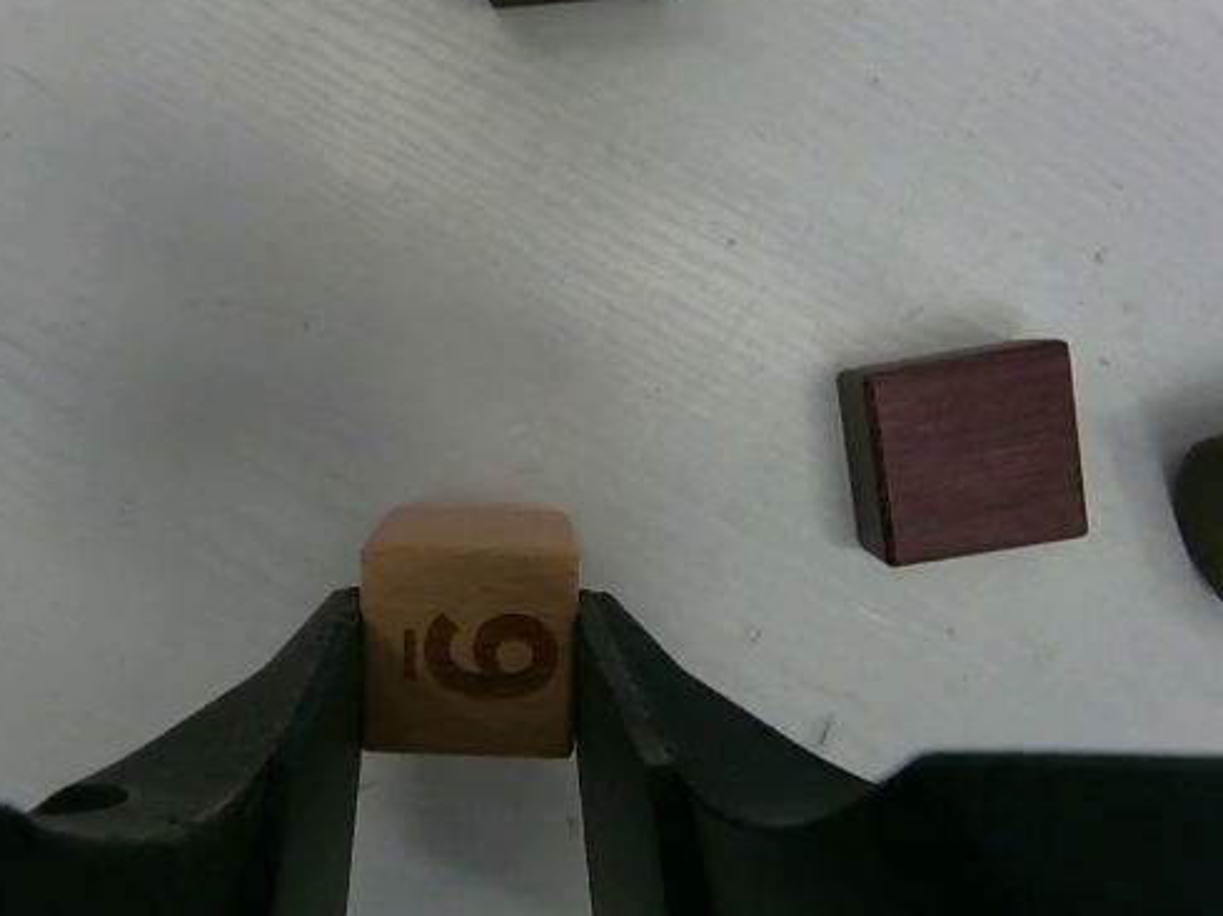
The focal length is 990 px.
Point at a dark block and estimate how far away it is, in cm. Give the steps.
Location: (959, 438)
Edge pixels: (949, 355), (981, 550)
Size in the image = sqrt((981 - 949)^2 + (550 - 355)^2) = 198 px
Real size ≈ 2.9 cm
Distance = focal length * real size / size in the image = 990 * 2.9 / 198 = 14.5 cm
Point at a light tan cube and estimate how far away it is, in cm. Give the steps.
Location: (467, 587)
Edge pixels: (466, 751), (472, 509)
Size in the image = sqrt((472 - 466)^2 + (751 - 509)^2) = 242 px
Real size ≈ 3.5 cm
Distance = focal length * real size / size in the image = 990 * 3.5 / 242 = 14.3 cm
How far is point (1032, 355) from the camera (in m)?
0.139
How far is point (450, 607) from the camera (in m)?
0.135
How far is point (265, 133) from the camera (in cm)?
15.2
